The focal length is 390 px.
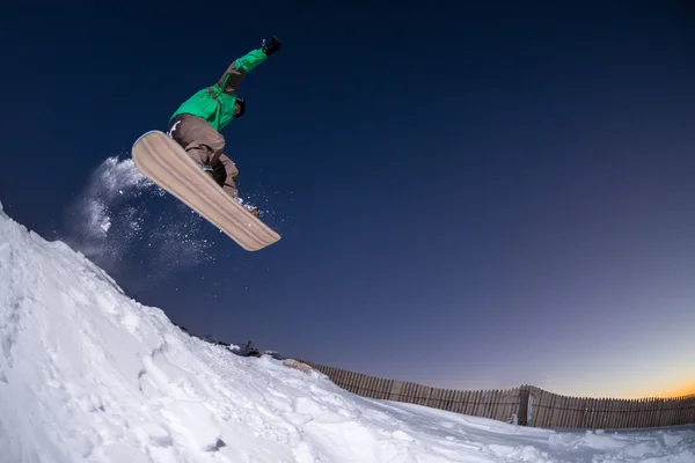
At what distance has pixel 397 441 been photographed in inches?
140

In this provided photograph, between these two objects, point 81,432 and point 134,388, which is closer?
point 81,432

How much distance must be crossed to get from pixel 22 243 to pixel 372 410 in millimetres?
4095

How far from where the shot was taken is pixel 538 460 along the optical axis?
376 cm

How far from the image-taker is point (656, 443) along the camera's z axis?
4176 millimetres

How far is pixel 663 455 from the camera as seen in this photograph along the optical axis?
3.65 meters

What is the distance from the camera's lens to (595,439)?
448cm

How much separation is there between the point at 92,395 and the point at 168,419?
50cm

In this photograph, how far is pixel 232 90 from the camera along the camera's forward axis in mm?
5277

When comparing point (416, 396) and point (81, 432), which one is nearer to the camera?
point (81, 432)

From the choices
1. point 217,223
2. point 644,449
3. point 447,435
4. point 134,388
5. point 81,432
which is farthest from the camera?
point 217,223

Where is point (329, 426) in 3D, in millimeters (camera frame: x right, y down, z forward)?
(-166, 1806, 3646)

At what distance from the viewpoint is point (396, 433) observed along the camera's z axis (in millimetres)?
3725

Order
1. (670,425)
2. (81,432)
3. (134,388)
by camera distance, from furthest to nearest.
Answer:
1. (670,425)
2. (134,388)
3. (81,432)

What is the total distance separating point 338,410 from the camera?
14.1 feet

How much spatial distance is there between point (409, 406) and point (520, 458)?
4177mm

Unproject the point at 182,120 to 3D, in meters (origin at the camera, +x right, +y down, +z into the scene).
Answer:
(-2.10, -1.41, 5.01)

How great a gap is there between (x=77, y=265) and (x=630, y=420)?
42.3ft

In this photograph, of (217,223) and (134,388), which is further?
(217,223)

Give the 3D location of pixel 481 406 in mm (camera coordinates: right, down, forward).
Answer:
(3040, 3987, 8953)

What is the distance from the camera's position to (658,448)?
13.1 feet

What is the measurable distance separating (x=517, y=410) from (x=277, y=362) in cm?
562

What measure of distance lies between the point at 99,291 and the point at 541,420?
30.1ft
